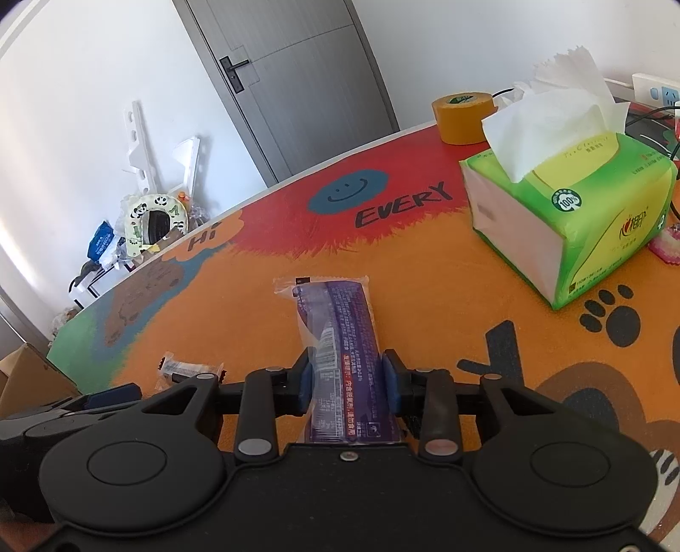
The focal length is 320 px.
Prompt: How much farther into the scene does point column 352, row 259 lie than point column 559, row 101? [centimetres]
Response: 12.3 centimetres

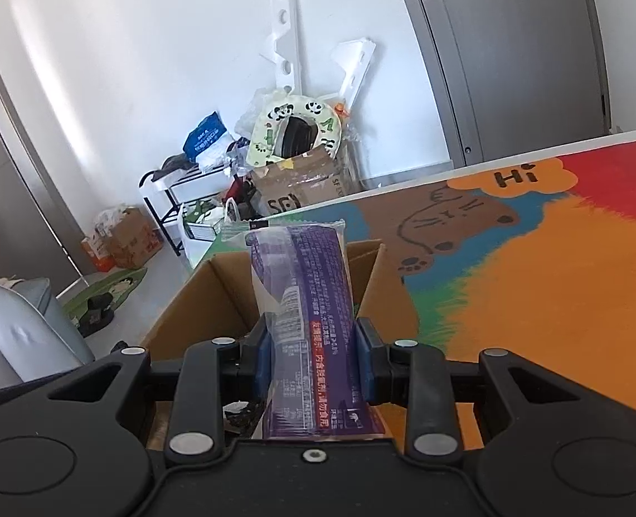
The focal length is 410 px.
Prompt: How much farther into the scene does point column 435, row 258 lie than point column 491, row 321? [centimetres]
Response: 9.2 centimetres

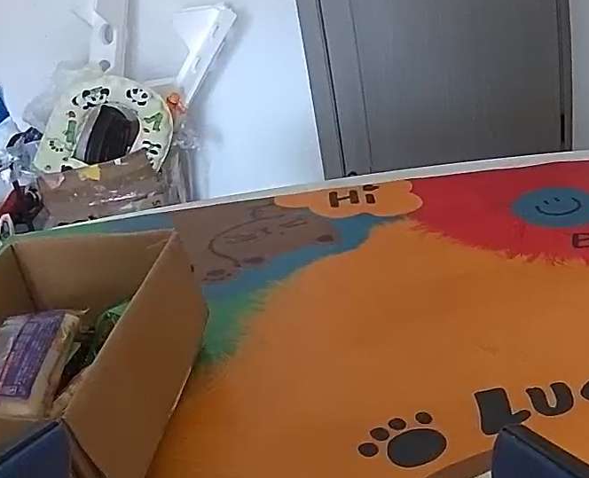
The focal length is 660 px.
Prompt: How much farther into the scene does point column 510, row 137 lie than point column 505, row 259? [centimetres]
Response: 161.3 centimetres

